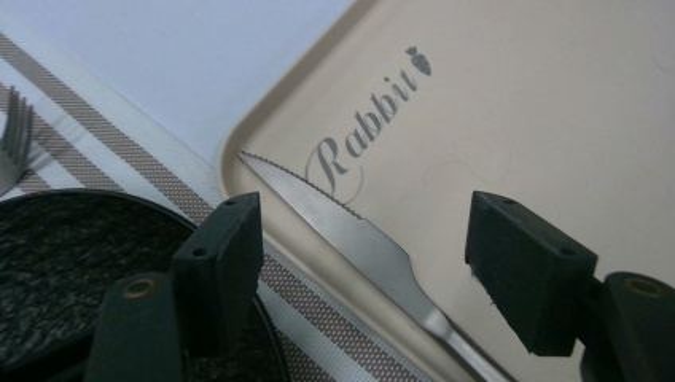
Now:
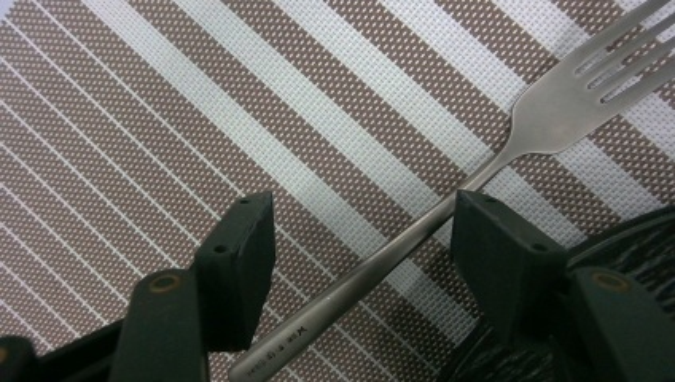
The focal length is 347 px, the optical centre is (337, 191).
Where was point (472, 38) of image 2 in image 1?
out of view
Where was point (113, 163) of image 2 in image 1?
out of view
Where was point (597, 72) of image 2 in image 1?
[28, 151]
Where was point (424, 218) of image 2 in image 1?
out of view
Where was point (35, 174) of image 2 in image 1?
out of view
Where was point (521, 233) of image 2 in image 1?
on the gripper
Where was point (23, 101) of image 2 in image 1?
out of view
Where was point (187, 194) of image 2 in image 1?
out of view
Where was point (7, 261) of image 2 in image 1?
out of view
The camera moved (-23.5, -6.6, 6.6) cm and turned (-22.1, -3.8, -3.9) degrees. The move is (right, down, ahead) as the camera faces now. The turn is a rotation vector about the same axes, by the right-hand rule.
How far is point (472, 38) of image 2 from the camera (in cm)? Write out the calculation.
Same point in image 1: out of view, so can't triangulate
Depth by eye ≈ 11.4 cm
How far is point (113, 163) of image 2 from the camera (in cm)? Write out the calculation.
Same point in image 1: out of view, so can't triangulate
Depth by eye ≈ 13.1 cm
